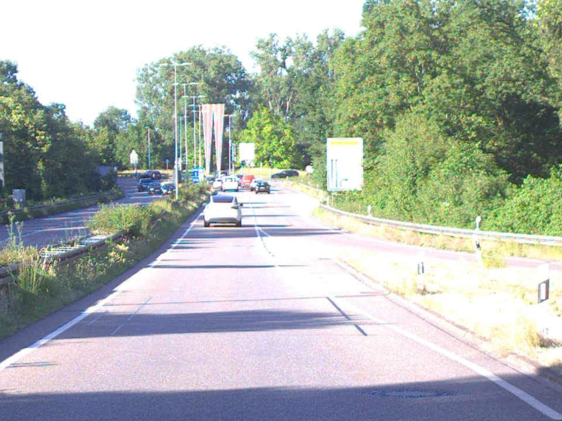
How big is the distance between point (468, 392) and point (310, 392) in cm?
142

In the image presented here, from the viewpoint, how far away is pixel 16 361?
71.6 feet

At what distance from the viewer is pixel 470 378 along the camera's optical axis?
19.6 metres

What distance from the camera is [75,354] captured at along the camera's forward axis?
23.0 m

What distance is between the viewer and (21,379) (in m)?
19.1

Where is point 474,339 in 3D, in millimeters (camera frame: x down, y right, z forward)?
(1663, 2507, 25956)

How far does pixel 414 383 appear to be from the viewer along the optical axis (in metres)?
19.0

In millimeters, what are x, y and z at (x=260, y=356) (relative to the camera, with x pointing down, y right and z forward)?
(1658, -234, 22928)

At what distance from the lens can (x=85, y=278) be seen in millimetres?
40963

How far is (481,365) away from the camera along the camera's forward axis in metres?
21.4

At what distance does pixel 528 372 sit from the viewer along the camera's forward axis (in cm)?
2054

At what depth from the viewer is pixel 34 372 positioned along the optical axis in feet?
65.6

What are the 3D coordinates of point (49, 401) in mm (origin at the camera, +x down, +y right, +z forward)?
(1617, -1973, 17035)
